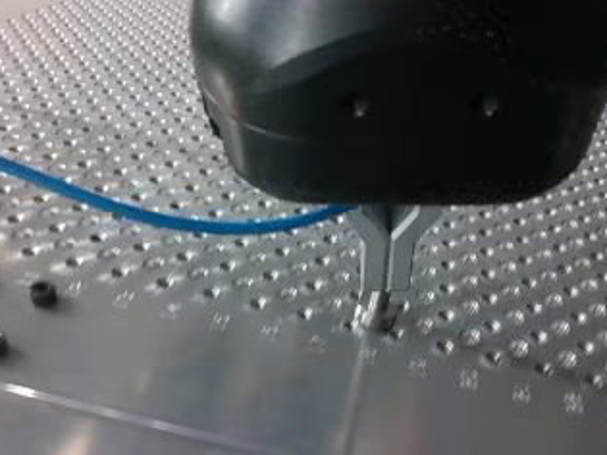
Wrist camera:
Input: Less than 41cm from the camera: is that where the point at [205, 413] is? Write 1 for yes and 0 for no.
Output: 1
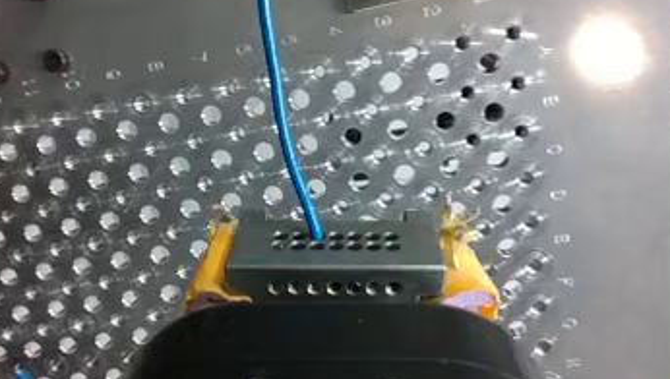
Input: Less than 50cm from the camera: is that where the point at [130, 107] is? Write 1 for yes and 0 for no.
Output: 1
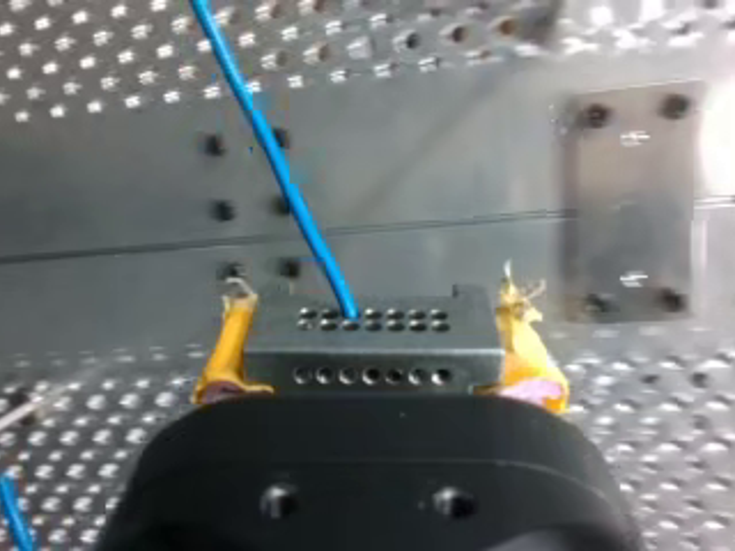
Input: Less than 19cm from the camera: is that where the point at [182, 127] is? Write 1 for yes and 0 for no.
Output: 0
